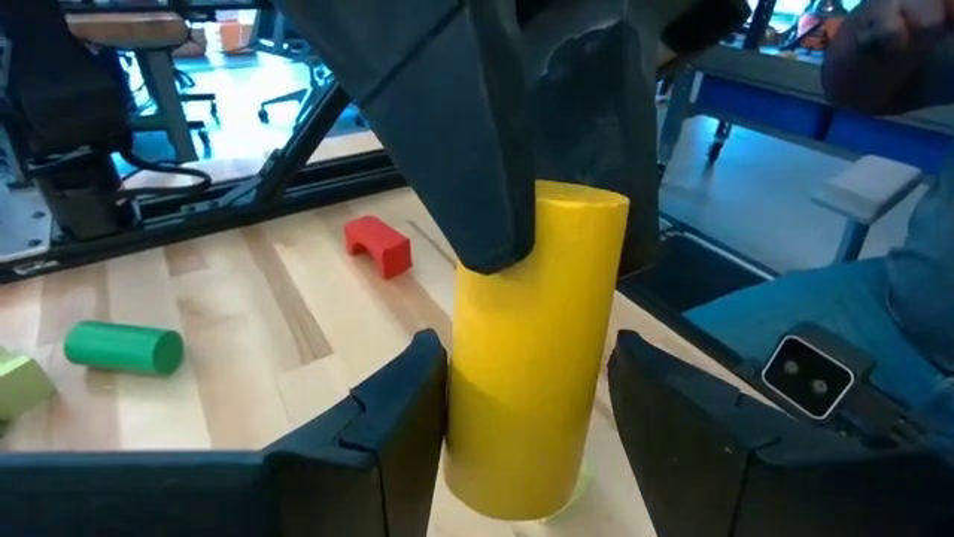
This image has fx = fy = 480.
Q: how far left or right do the fingers have to go to be in line with the red block
A. 0.10 m right
B. 0.10 m left
A: B
Q: Does the green cylinder at pixel (105, 345) appear on the left or right relative to the tool tip?
A. right
B. left
A: B
Q: How far away along the pointing direction is the red block from the gripper fingertips?
A. 1.06 m
B. 1.99 m
C. 0.30 m
D. 0.57 m
A: C
Q: In the camera on the hand, the yellow cylinder at pixel (531, 311) is how much up or down from the gripper center line?
A. 0.02 m up
B. 0.02 m down
A: A
Q: How far ahead, along the approach direction, is the green cylinder at pixel (105, 345) from the gripper fingers?
A. 0.10 m
B. 0.17 m
A: B
